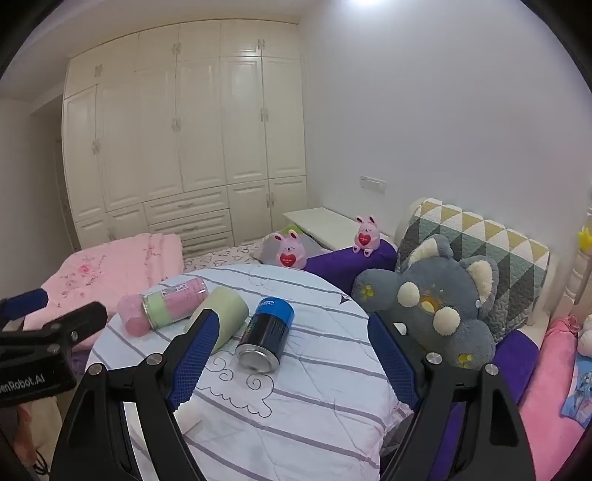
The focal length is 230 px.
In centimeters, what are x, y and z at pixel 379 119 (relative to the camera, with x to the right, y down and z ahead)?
(52.3, -80.3, 112.1)

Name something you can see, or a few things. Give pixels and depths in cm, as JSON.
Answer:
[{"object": "paper cup", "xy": [189, 420], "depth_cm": 21.6}, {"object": "can", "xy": [265, 340], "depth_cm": 28.7}]

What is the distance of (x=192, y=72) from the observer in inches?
53.72

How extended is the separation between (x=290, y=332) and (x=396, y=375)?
1.014 feet

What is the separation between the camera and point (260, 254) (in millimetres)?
1501

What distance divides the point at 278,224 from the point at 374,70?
164.2 centimetres

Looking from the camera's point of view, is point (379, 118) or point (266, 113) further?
point (266, 113)

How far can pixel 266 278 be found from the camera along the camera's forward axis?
53.2 centimetres

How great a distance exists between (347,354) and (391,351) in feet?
0.854

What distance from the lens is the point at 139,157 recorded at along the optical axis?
1.494 metres

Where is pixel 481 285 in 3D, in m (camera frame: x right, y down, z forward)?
(0.598, 0.099, 0.529)

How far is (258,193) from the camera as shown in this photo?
6.763 ft

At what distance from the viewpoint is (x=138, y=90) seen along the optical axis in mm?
1228

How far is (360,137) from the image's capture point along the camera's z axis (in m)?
1.328

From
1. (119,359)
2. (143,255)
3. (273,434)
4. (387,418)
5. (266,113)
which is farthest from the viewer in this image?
(266,113)

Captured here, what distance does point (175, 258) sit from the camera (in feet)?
3.984

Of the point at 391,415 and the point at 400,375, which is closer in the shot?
the point at 400,375

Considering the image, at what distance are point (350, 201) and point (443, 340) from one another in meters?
1.241
